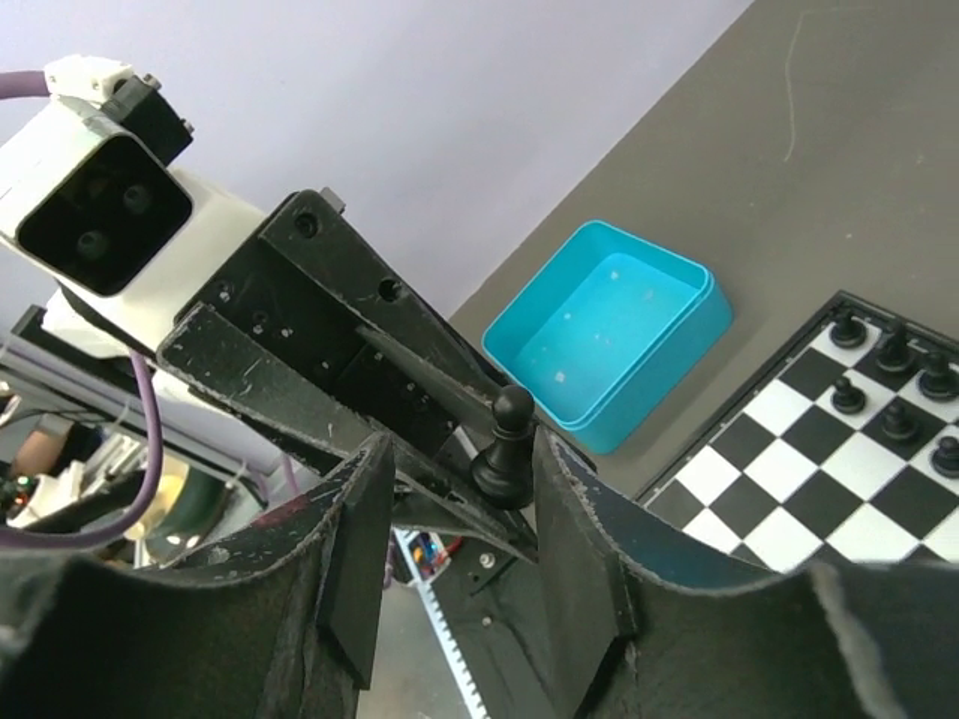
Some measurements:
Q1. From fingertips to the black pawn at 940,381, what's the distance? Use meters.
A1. 0.37 m

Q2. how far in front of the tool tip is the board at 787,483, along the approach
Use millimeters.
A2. 116 mm

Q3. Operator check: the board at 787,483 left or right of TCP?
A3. right

